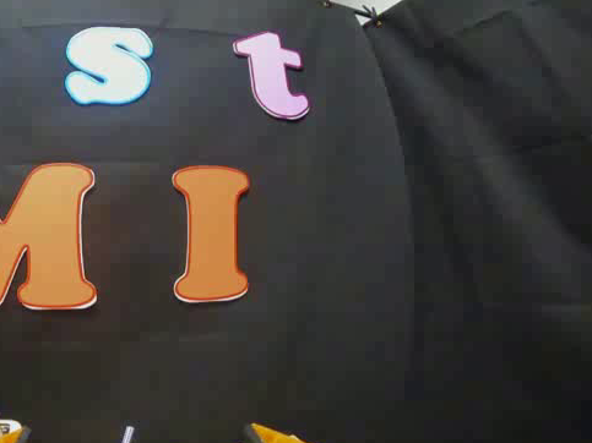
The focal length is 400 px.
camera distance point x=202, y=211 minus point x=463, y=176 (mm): -161
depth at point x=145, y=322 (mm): 637
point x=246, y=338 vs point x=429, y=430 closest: point x=246, y=338
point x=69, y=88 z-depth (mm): 640
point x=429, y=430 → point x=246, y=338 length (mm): 566
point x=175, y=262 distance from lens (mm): 678
